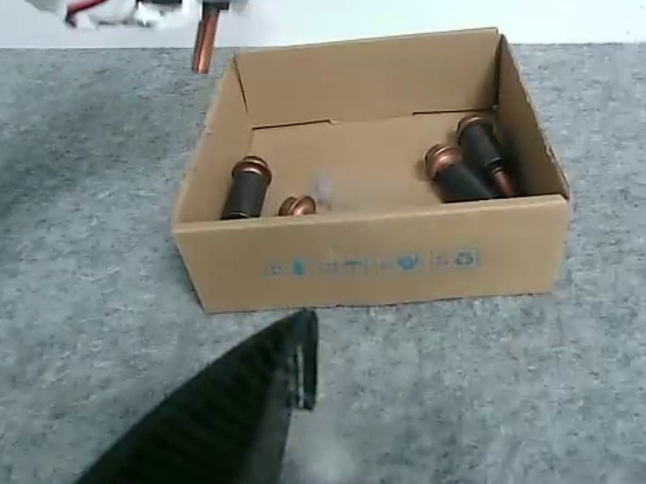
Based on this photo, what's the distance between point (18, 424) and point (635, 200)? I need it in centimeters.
Somewhere around 28.6 centimeters.
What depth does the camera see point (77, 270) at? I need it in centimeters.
It's about 30.8 centimeters away.
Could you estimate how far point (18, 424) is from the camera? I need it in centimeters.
I'd estimate 24.8 centimeters.
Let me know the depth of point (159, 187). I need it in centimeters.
Around 35.1 centimeters.
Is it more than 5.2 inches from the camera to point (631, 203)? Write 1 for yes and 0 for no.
1
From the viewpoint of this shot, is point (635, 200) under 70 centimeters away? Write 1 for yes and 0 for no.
1
